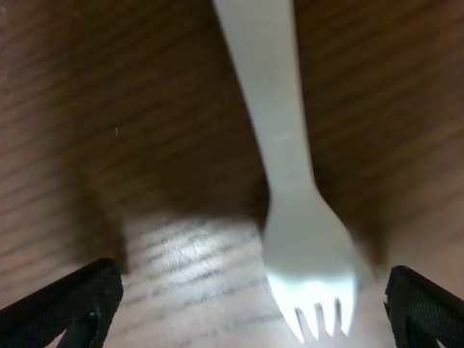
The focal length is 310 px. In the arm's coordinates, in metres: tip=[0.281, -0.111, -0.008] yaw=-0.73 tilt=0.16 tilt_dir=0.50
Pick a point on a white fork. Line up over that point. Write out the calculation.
White fork: pixel (298, 232)
Where the gripper would land: (249, 276)
Offset right in the picture ≈ 0.014 m
Offset up in the picture ≈ 0.017 m
Picture right, in the arm's axes = (cos(yaw), sin(yaw)) = (cos(-0.73), sin(-0.73)) = (0.745, -0.667)
Picture up, in the arm's axes = (-sin(yaw), cos(yaw)) = (0.667, 0.745)
Move = offset right × picture right + offset up × picture up = 0.014 × (0.745, -0.667) + 0.017 × (0.667, 0.745) = (0.022, 0.003) m
Target = tip + move = (0.281, -0.111) + (0.022, 0.003) = (0.303, -0.108) m
Length of the move = √(0.022² + 0.003²) = 0.022 m
Lined up before the move (within 0.02 m)? 0.022 ≥ 0.02, so no
